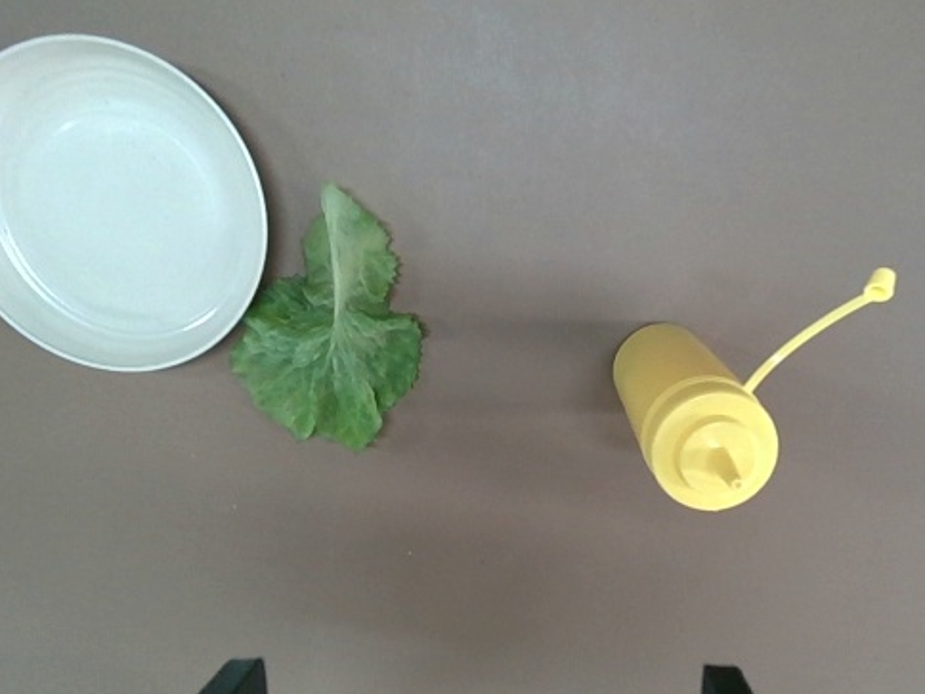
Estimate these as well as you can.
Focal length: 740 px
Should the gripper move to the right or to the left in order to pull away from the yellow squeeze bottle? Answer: left
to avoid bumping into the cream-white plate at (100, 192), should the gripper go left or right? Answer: right
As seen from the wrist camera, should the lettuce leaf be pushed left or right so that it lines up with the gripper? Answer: right
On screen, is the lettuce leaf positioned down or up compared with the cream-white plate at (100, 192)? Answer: down
